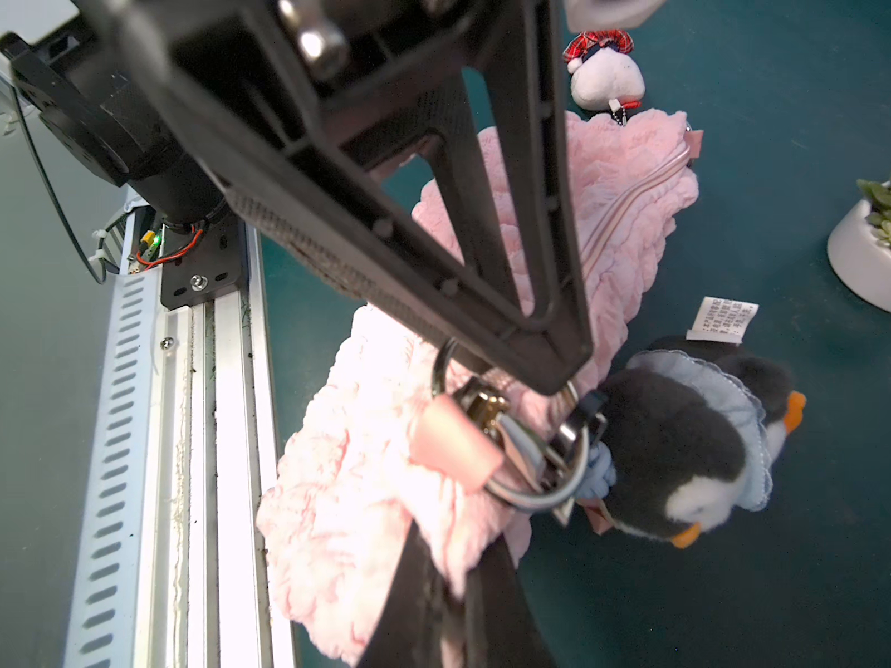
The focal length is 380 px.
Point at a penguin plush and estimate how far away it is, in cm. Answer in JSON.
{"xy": [703, 407], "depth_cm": 15.1}
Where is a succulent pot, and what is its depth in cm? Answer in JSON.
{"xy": [877, 272], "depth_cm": 22.8}
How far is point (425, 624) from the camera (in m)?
0.063
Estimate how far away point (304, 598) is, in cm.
10.5
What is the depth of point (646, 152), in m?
0.183
